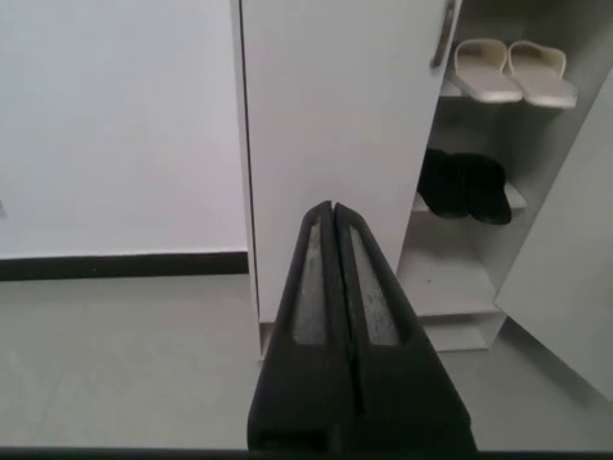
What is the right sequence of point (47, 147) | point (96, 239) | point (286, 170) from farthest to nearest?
point (96, 239) → point (47, 147) → point (286, 170)

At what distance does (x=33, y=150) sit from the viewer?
2.557 ft

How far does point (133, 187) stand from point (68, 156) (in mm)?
130

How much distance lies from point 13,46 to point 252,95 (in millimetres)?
479

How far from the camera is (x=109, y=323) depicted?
90.2 centimetres

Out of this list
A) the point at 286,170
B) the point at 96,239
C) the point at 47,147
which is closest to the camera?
the point at 286,170

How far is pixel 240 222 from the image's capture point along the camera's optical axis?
3.040ft

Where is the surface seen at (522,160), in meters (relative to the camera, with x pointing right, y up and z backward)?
(0.379, 0.122, -0.737)

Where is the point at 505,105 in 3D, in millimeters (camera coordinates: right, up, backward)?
(372, 234, -789)

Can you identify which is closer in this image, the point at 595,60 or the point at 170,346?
the point at 595,60

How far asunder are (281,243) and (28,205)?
1.938 feet

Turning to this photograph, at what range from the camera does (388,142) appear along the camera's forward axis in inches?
21.42

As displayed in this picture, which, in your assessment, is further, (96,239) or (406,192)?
(96,239)

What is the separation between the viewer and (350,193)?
0.587m

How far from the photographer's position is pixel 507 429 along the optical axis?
782 mm

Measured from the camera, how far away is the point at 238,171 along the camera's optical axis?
2.791 feet

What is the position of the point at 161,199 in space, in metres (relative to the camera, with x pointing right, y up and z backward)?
(-0.306, 0.064, -0.876)

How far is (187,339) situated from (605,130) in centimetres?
81.4

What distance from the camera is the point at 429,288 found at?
0.848 metres

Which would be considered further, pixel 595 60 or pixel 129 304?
pixel 129 304

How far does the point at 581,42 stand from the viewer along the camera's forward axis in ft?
1.943

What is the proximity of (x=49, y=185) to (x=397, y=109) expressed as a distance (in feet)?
2.326

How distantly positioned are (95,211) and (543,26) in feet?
2.958
